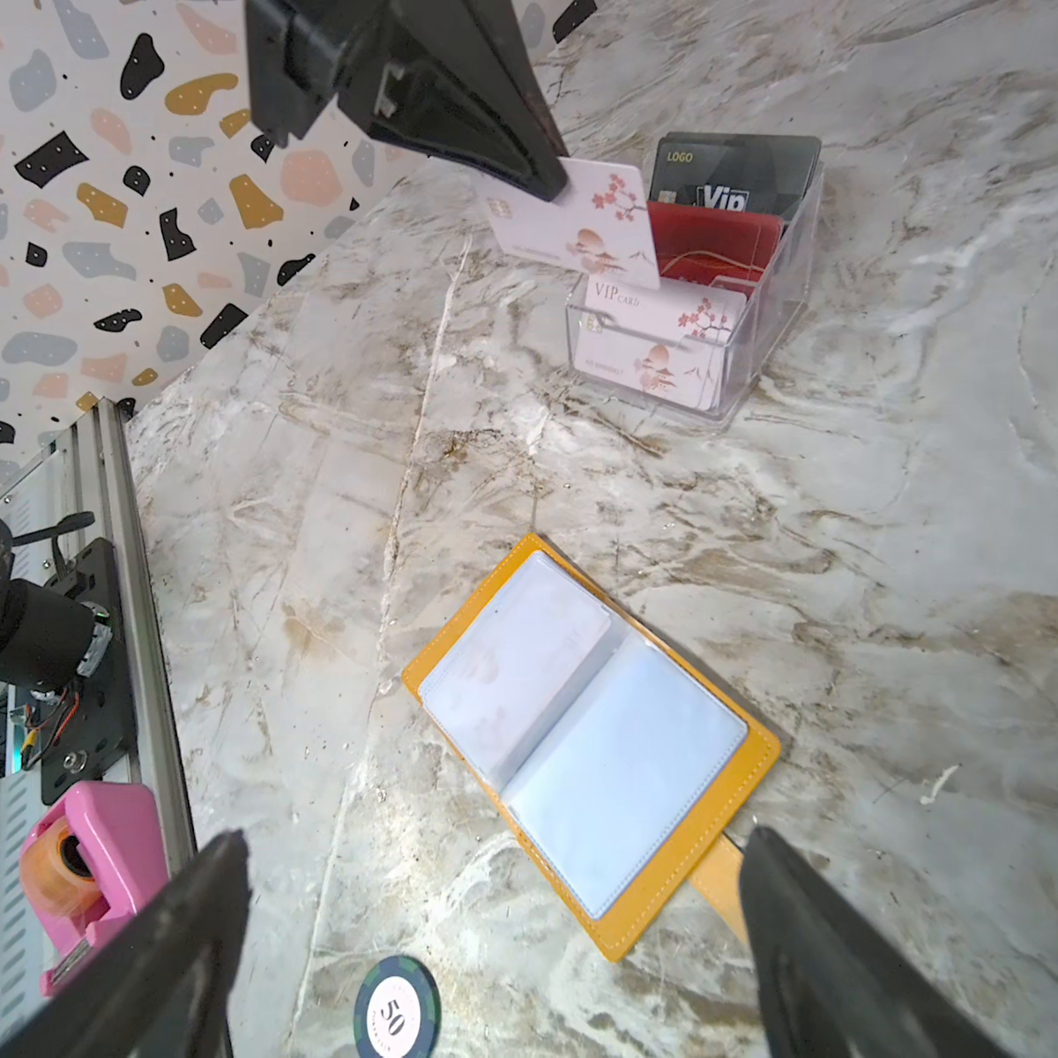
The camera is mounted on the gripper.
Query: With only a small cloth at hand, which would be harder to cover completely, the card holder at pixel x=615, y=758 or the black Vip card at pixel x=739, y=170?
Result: the card holder
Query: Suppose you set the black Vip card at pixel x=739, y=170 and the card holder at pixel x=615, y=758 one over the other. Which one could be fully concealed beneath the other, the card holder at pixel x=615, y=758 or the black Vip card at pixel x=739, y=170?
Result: the black Vip card
